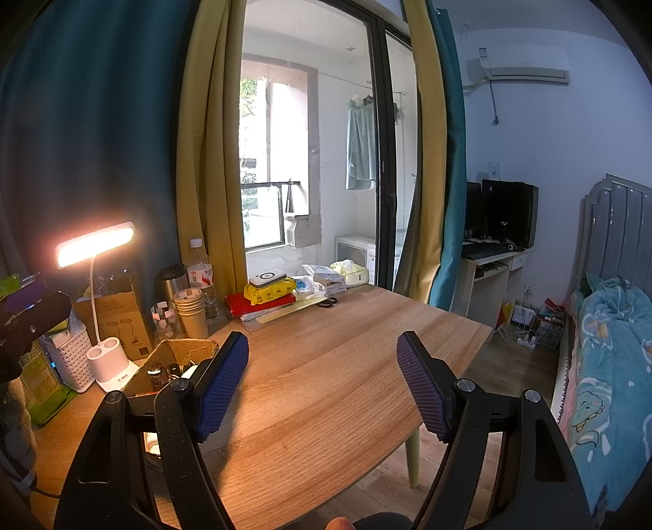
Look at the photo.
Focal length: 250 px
The depth at the steel flask located at (171, 283) is 0.526 m.
Along the camera's viewing axis, the box located at (169, 359) is 0.413 m out.
Measured from the camera, the closer of the spot at pixel (135, 304) and the yellow pack located at (268, 292) is the spot at pixel (135, 304).
The distance from the camera to the spot at pixel (484, 173) exceeds that to the spot at pixel (490, 270) by 0.428 m.
The distance from the yellow pack located at (268, 292) to the box located at (169, 359) is 0.313 m.
The 3D distance between the spot at pixel (335, 76) and the steel flask located at (171, 283) comes to 2.431 m.
The depth of the spot at pixel (294, 259) is 2.533 m.
For the spot at pixel (482, 107) versus the spot at pixel (335, 76), the deeper object is the spot at pixel (335, 76).
